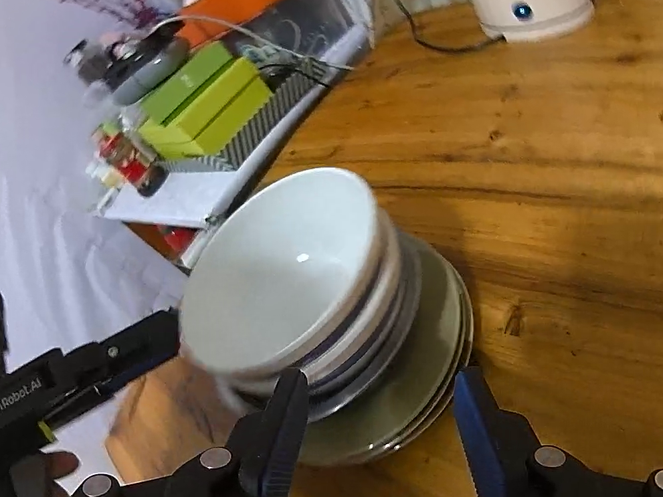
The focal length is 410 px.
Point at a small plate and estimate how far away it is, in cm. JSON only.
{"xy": [417, 374], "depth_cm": 19.1}
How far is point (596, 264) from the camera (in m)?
0.210
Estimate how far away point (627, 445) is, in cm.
15.1
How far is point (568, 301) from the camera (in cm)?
20.8
